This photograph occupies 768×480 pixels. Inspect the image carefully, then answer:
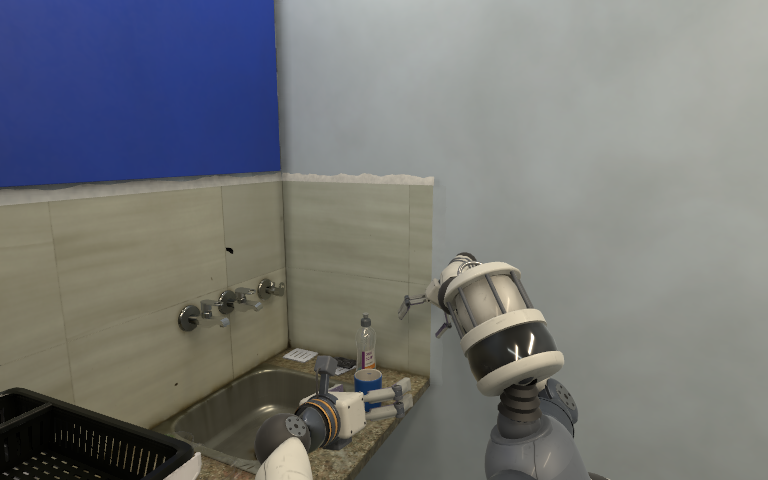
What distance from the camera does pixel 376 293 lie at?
1.573m

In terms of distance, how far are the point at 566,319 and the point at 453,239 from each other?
38.7 centimetres

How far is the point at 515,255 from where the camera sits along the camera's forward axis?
1.356 meters

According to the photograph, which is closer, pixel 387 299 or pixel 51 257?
pixel 51 257

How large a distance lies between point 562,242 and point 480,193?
26.2cm

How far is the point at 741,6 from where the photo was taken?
104.7 cm

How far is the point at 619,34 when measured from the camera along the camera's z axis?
115.6cm

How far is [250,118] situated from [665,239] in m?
1.216

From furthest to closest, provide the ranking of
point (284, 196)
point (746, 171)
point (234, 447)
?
point (284, 196) > point (234, 447) > point (746, 171)

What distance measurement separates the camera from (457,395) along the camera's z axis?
1510 mm

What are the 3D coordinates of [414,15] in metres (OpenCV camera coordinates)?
(0.088, -0.646, 1.369)

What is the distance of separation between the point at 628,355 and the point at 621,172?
485 mm

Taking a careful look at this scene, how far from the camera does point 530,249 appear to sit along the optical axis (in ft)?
4.378

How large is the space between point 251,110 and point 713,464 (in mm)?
1617

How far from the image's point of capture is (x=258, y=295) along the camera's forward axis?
159.7 centimetres

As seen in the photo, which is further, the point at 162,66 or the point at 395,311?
the point at 395,311

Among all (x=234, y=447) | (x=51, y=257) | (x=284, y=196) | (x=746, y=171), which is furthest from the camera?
(x=284, y=196)

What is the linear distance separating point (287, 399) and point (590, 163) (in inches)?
46.51

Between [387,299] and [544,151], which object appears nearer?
[544,151]

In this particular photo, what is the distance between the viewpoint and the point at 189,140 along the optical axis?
128.0 cm

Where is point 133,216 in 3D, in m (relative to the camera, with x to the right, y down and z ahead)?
(-0.612, -0.057, 1.162)

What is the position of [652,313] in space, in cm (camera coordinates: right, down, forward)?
(69.1, 18.9, 122.6)

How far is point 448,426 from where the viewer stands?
154.3 centimetres
